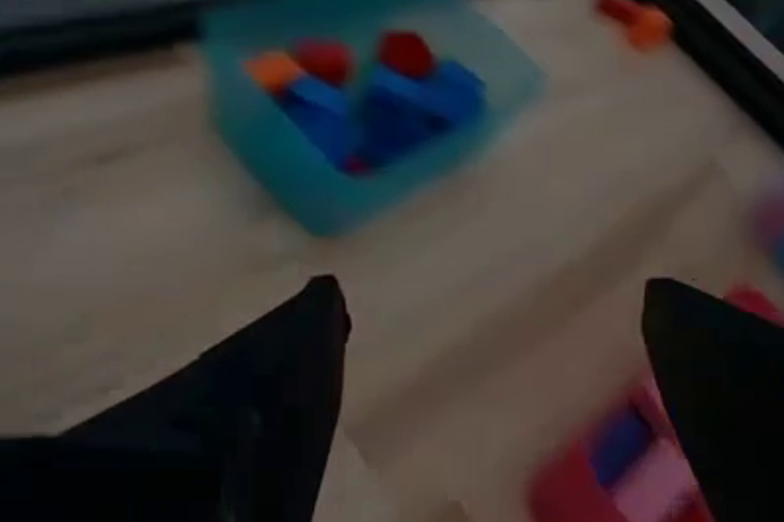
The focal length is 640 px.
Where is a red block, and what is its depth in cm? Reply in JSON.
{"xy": [407, 57], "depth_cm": 43.6}
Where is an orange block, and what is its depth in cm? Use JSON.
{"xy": [272, 67], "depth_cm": 36.9}
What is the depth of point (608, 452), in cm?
32.3
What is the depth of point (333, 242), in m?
0.35
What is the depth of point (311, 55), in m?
0.39
